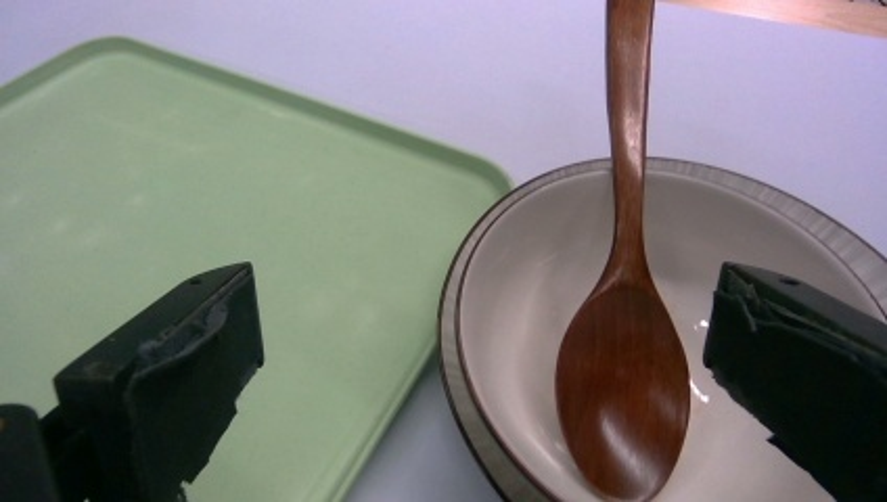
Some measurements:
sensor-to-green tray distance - 279mm
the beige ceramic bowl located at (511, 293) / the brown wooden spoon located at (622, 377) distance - 45mm
